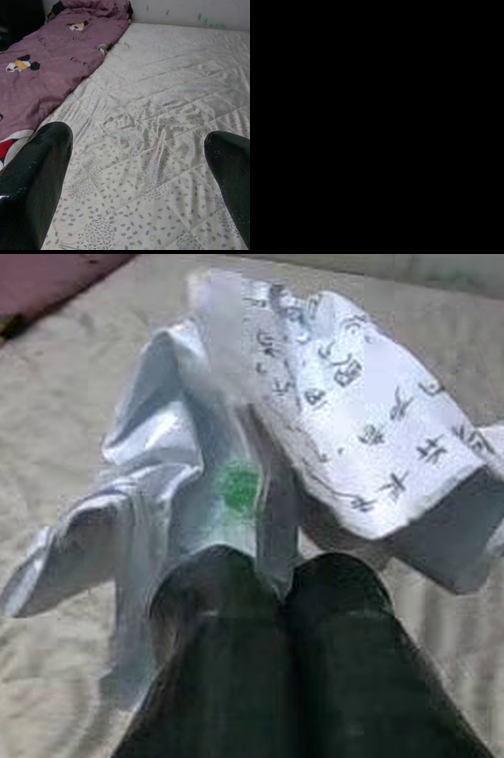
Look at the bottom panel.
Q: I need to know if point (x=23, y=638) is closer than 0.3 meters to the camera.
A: nope
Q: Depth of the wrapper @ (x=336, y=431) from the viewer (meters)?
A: 0.116 meters
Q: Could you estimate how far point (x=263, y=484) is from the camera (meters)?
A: 0.114 meters
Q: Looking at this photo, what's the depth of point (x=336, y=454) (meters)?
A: 0.113 meters
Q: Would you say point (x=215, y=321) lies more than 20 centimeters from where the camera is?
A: nope
